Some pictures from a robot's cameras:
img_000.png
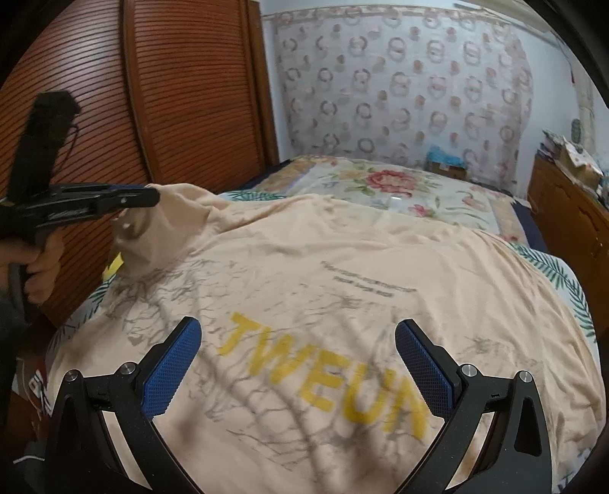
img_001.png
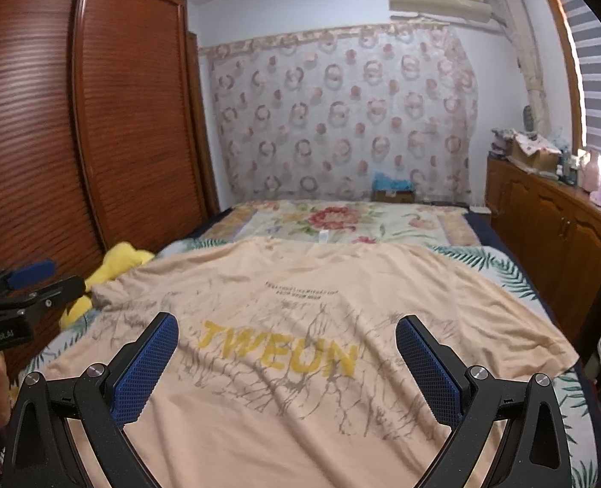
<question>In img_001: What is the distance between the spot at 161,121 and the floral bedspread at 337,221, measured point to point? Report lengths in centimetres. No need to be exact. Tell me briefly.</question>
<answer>I'd say 99 cm.</answer>
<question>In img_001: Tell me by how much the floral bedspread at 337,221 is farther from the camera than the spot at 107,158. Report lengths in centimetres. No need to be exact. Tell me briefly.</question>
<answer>52 cm farther.</answer>
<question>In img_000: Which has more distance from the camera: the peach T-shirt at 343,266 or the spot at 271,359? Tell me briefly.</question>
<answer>The peach T-shirt at 343,266 is further.</answer>
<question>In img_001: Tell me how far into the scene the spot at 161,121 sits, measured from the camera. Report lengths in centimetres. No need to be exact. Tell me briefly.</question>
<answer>Roughly 102 cm from the viewpoint.</answer>
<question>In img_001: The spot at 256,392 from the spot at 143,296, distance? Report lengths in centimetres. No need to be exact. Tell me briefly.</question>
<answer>Best guess: 25 cm.</answer>
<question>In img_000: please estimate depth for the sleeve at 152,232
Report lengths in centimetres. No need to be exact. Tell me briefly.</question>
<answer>I'd say 24 cm.</answer>
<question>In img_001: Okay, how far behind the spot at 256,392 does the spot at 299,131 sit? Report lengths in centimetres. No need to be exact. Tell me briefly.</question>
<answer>It's 181 cm deeper.</answer>
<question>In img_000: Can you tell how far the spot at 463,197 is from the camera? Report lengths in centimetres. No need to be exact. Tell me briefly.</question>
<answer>91 cm or so.</answer>
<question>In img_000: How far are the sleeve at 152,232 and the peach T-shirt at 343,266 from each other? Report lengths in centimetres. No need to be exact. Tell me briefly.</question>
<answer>22 cm</answer>
